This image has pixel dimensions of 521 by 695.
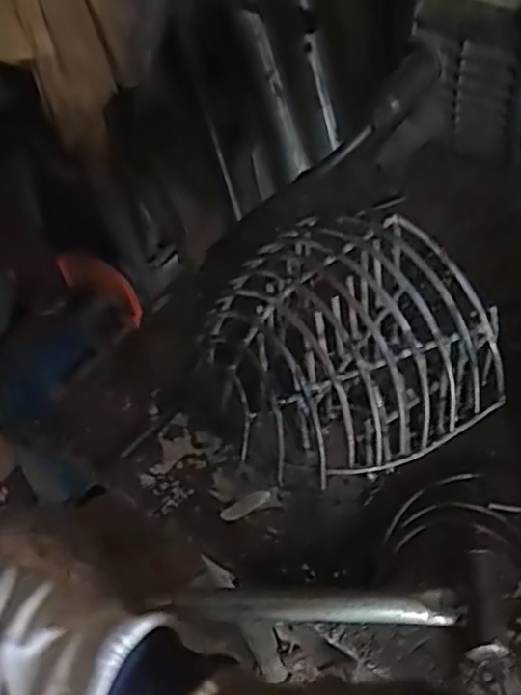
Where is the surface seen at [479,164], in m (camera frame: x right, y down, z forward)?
(0.228, -0.181, 0.692)

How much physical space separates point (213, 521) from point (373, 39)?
93.6 cm

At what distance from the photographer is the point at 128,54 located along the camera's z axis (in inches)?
42.23

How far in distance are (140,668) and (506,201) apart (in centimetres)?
60.5

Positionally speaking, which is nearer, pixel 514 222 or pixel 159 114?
pixel 514 222

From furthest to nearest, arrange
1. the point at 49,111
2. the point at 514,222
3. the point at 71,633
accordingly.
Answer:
the point at 49,111 > the point at 514,222 > the point at 71,633

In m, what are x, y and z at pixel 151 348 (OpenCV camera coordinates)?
(-0.092, 0.007, 0.598)

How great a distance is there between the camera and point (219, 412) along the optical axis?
0.474 meters

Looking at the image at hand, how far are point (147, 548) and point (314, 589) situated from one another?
5.38 inches

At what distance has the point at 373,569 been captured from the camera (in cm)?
43.8

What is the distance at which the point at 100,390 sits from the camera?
0.603 meters

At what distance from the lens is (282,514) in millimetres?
489

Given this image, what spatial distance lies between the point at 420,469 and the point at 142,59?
841 millimetres

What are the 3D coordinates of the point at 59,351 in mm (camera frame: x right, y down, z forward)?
(-400, 25, 1405)

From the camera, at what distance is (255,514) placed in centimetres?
48.6

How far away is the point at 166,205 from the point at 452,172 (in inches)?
27.54

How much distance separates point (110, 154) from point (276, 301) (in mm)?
804

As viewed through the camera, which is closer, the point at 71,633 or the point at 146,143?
the point at 71,633

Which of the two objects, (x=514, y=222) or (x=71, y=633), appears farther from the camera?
(x=514, y=222)

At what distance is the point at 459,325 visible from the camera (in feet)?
1.473

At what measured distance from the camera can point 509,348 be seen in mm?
552

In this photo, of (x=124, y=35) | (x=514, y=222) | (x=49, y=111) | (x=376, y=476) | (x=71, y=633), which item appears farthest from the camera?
(x=49, y=111)

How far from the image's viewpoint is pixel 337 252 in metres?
0.483
